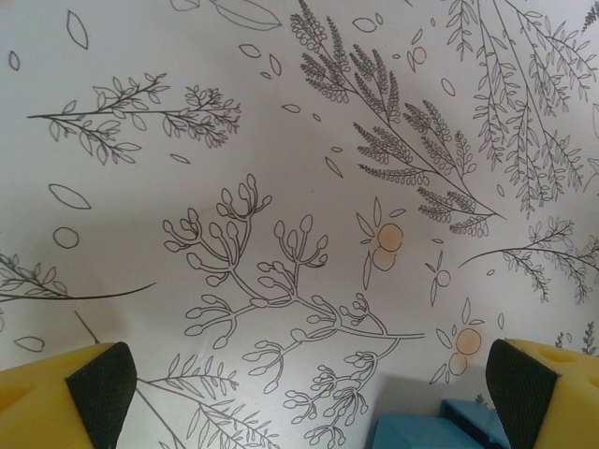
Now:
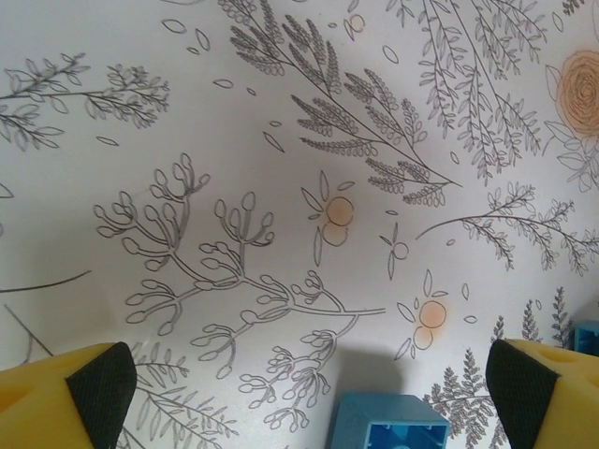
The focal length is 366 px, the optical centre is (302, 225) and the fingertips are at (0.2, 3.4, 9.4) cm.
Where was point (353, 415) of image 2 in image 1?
[389, 436]
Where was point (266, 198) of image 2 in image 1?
[322, 221]
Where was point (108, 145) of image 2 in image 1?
[180, 163]
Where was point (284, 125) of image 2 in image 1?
[344, 151]
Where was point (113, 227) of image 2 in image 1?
[179, 242]
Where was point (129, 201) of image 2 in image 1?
[196, 218]
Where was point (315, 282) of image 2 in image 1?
[362, 305]
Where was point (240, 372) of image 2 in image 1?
[285, 388]
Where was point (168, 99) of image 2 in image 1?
[238, 121]
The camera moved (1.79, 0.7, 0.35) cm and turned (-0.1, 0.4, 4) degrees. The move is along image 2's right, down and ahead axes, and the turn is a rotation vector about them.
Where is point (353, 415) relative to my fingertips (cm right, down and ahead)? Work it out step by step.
In image 1: (389, 436)
Lens distortion: small
Without the rotation = (389, 436) rotated by (0.1, -0.4, -4) degrees = (401, 428)
Shift in x = 401 − 353 = 48 px
Pixels from centre = 401 − 302 = 99 px
Depth = (focal length × move right − pixels from centre × move ahead) ÷ shift = (366 × 1.79 − 99 × 0.35) ÷ 48 = (655.14 − 34.65) ÷ 48 = 620.49 ÷ 48 = 12.9 cm
Right of the camera = (x − centre x) × depth ÷ focal length = (353 − 302) × 12.9 ÷ 366 = 1.8 cm
Down from the camera = (y − centre y) × depth ÷ focal length = (415 − 225) × 12.9 ÷ 366 = 6.7 cm
From the fingertips = (right, down, depth) − fingertips = (1.8, 6.7, 12.9) − (0.2, 3.4, 9.4) = (1.6, 3.3, 3.5) cm
Would the fingertips close on that exact spot? no
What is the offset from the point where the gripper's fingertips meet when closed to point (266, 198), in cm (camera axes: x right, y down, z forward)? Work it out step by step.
In image 1: (322, 221)
Lens distortion: small
Without the rotation = (322, 221) rotated by (0.1, -0.4, -4) degrees = (319, 219)
Shift in x = 319 − 266 = 53 px
Pixels from centre = 319 − 302 = 17 px
Depth = (focal length × move right − pixels from centre × move ahead) ÷ shift = (366 × 1.79 − 17 × 0.35) ÷ 53 = (655.14 − 5.95) ÷ 53 = 649.19 ÷ 53 = 12.2 cm
Right of the camera = (x − centre x) × depth ÷ focal length = (266 − 302) × 12.2 ÷ 366 = -1.2 cm
Down from the camera = (y − centre y) × depth ÷ focal length = (198 − 225) × 12.2 ÷ 366 = -0.9 cm
From the fingertips = (right, down, depth) − fingertips = (-1.2, -0.9, 12.2) − (0.2, 3.4, 9.4) = (-1.4, -4.3, 2.8) cm
Would the fingertips close on that exact spot? no
